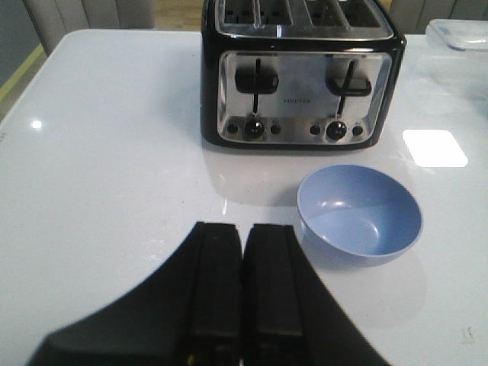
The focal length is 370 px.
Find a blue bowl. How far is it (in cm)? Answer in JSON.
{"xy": [356, 211], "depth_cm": 46.9}
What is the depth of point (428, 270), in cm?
41.8
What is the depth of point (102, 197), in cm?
48.0
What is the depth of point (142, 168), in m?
0.519
